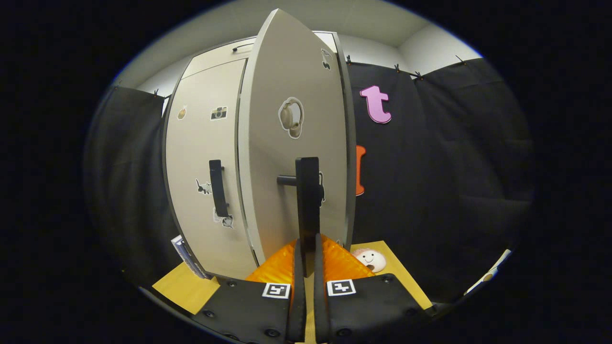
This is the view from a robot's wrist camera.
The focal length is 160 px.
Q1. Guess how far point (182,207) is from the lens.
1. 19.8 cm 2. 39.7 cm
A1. 1.

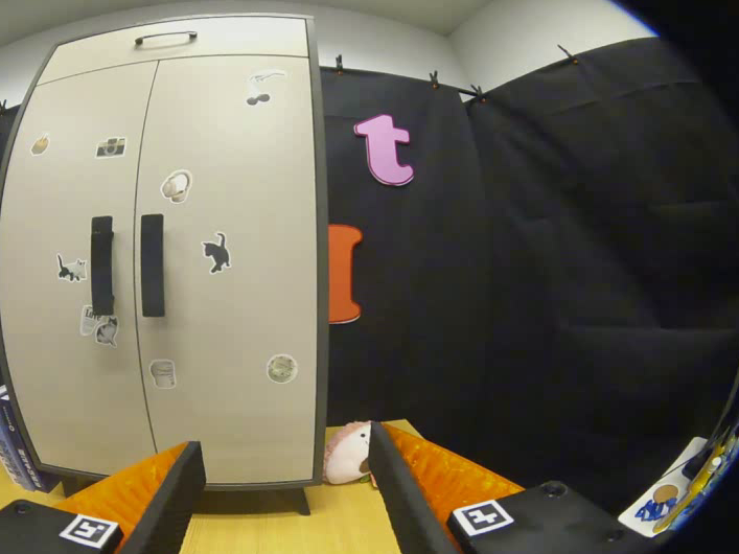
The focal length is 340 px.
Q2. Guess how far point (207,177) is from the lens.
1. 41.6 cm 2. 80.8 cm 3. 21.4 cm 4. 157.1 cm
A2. 1.

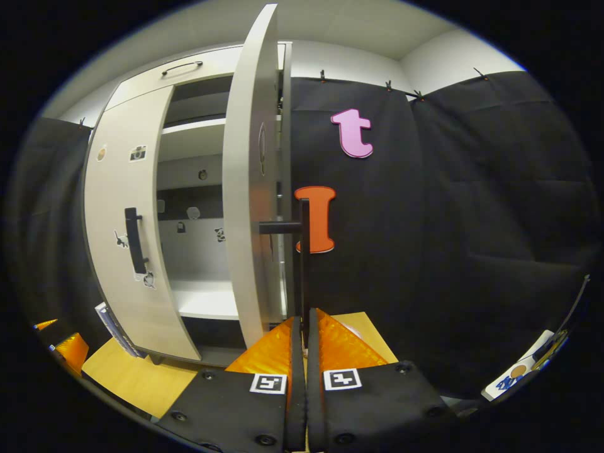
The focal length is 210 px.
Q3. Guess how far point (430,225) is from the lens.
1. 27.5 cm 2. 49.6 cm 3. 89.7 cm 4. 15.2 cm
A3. 3.

